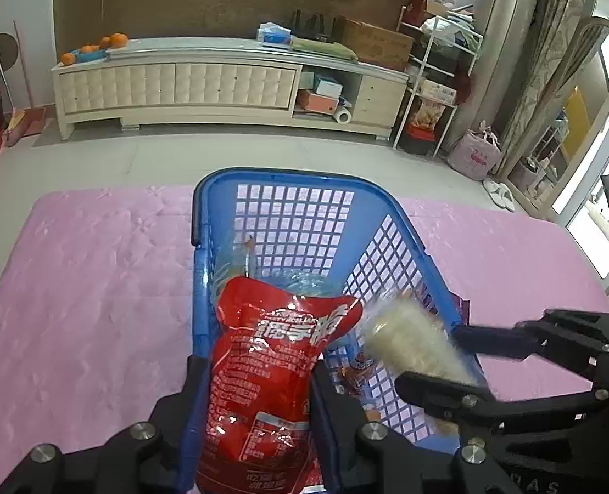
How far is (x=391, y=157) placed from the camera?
1.622 meters

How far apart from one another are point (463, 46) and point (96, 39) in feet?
5.835

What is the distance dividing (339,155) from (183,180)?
0.713 m

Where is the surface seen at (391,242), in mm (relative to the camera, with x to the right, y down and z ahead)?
(74, -5, 281)

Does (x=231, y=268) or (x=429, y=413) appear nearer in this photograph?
(x=429, y=413)

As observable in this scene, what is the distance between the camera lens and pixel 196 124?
1426mm

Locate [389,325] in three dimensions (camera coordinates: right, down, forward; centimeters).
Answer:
(4.3, 3.9, 16.3)

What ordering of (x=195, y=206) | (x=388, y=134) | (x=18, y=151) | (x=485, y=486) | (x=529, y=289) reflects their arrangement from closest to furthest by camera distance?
(x=485, y=486) → (x=195, y=206) → (x=529, y=289) → (x=18, y=151) → (x=388, y=134)

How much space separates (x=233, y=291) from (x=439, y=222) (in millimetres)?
465

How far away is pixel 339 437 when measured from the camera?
0.073 meters

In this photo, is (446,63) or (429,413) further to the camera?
(446,63)

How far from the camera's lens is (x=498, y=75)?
145.7cm

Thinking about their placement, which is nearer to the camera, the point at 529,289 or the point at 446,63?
the point at 529,289

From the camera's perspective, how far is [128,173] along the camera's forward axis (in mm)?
1093

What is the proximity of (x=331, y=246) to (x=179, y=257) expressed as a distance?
0.527 ft

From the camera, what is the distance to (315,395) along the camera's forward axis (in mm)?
94

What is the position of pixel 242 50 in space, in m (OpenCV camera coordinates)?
(-0.220, -0.813, 1.199)

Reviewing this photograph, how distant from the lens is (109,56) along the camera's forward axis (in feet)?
3.384

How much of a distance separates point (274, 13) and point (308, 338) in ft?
5.650

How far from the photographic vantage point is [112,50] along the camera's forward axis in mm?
1030

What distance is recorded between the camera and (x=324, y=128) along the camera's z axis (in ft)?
5.197

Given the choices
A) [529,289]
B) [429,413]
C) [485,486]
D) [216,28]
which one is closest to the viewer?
[485,486]

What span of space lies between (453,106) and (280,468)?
185.3 centimetres
